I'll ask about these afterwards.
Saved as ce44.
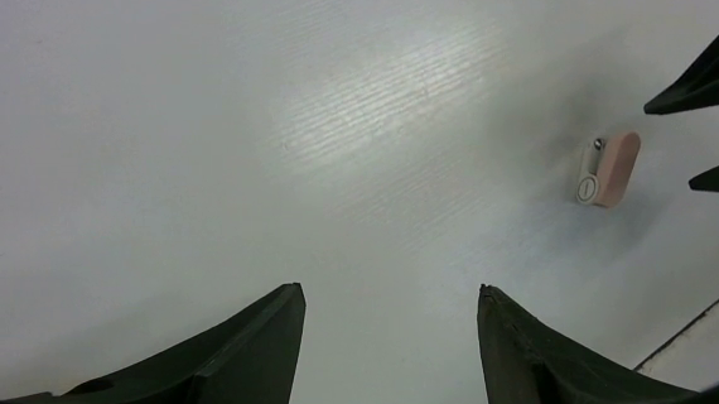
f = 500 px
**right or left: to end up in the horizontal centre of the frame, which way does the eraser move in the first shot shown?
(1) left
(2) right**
1

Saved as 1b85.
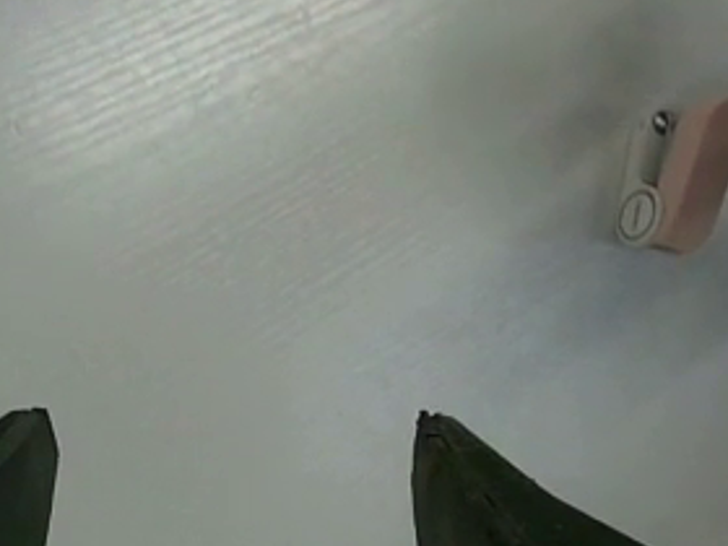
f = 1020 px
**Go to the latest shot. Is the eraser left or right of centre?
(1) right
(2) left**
1

